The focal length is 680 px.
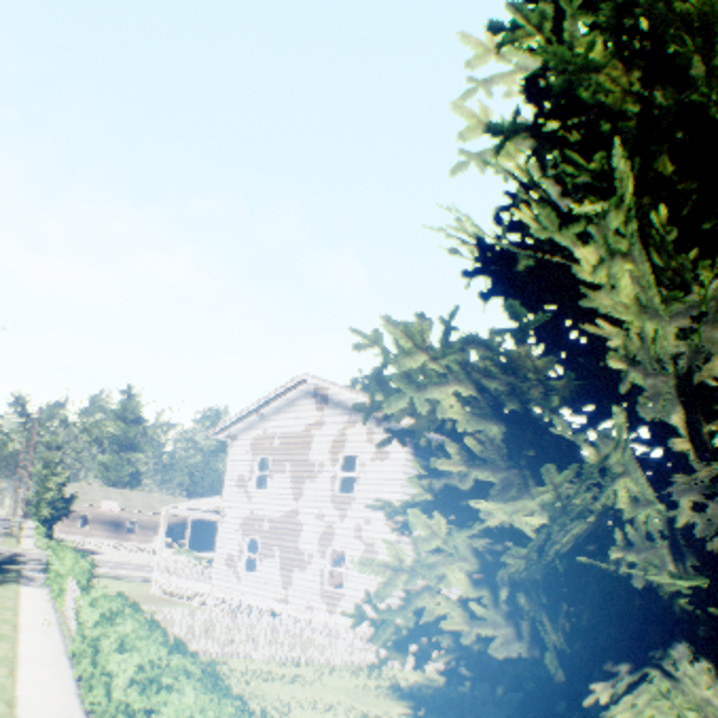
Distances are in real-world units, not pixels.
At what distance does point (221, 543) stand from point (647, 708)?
23.4 metres

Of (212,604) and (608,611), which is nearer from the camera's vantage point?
(608,611)

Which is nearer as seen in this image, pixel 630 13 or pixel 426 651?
pixel 630 13

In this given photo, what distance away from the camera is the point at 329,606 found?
23561 millimetres

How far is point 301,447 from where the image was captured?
1060 inches

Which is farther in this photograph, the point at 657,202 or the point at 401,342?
the point at 657,202

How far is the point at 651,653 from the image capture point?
9.05 m

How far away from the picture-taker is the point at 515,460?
11.5 m

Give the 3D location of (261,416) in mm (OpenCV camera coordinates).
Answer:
(-4348, 2665, 29247)

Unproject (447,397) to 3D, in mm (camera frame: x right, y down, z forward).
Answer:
(1206, 638, 9985)

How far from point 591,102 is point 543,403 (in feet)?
16.4

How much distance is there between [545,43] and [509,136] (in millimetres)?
1323

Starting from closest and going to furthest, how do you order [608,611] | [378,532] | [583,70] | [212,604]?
[608,611], [583,70], [378,532], [212,604]

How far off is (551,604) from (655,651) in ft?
4.83

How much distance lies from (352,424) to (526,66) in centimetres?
1368

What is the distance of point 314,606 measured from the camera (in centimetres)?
2403

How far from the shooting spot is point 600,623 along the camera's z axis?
30.0ft

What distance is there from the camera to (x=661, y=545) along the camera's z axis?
29.5 feet

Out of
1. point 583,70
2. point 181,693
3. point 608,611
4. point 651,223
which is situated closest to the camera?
point 181,693

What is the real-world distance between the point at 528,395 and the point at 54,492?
51.3m

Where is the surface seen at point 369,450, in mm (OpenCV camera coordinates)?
(276, 3448, 24459)

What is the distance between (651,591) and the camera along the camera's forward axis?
893cm

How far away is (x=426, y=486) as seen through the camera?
14464 millimetres
